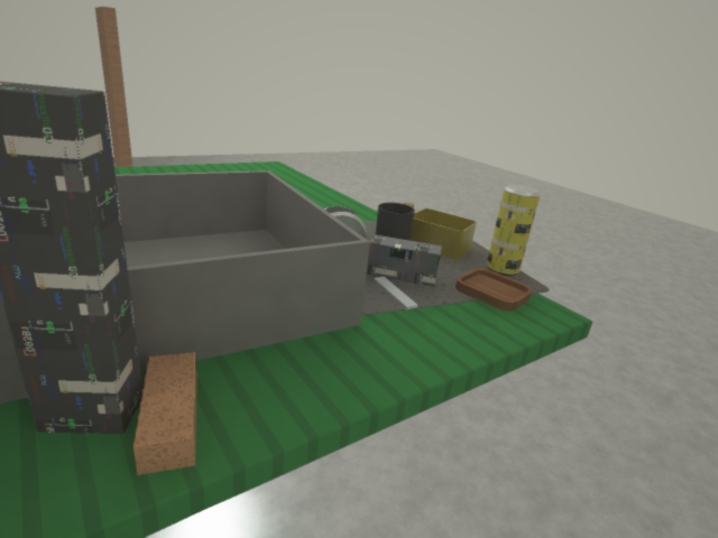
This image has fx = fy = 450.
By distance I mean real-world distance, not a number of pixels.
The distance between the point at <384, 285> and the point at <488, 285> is 15.7 centimetres.
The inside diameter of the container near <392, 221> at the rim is 5.8 centimetres.
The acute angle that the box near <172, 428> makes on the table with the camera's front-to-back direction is 20°.
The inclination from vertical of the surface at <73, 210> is 0°.
